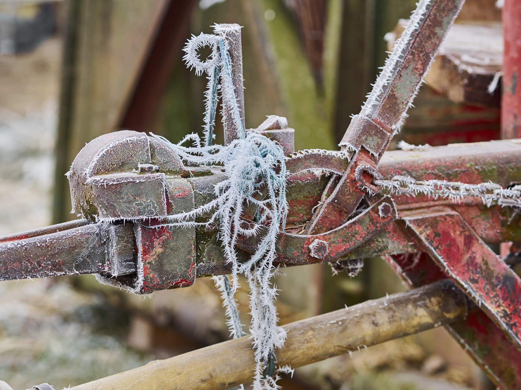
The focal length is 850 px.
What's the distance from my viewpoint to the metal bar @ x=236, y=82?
916 mm
